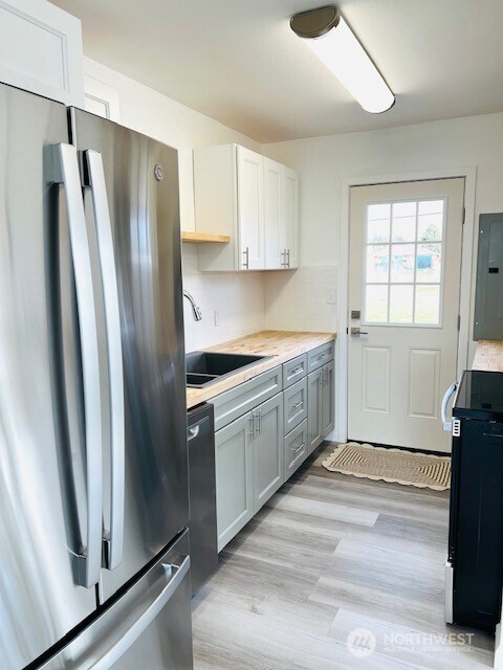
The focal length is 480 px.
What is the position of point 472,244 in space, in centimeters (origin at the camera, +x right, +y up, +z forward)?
(156, 64, 338)

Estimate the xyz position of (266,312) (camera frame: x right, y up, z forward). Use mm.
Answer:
(131, 195, 4125)

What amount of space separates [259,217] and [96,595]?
2570mm

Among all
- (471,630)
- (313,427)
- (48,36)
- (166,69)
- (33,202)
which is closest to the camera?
(33,202)

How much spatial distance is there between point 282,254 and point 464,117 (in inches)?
61.3

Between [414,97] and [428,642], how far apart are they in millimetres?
2831

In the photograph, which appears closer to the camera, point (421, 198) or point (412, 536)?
point (412, 536)

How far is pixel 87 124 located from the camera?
97cm

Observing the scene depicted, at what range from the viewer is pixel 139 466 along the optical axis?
118 centimetres

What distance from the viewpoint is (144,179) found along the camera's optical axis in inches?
45.3

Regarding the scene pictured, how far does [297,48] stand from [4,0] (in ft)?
4.70

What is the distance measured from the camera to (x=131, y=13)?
181 centimetres

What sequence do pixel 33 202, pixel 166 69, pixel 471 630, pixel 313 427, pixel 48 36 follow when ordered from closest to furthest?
pixel 33 202, pixel 48 36, pixel 471 630, pixel 166 69, pixel 313 427

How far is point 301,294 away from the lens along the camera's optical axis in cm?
397

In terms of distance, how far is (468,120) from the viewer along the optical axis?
329cm

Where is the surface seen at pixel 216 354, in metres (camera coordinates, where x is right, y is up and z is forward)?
(-0.22, -0.12, 3.01)

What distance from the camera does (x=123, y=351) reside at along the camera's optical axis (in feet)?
3.62

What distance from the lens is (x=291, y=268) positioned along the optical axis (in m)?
3.84

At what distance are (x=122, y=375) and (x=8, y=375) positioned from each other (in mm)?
248

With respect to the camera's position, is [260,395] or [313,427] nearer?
[260,395]

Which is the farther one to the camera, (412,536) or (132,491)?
(412,536)

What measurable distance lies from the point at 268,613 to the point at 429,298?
8.06 ft

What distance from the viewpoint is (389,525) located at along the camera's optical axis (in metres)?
2.71
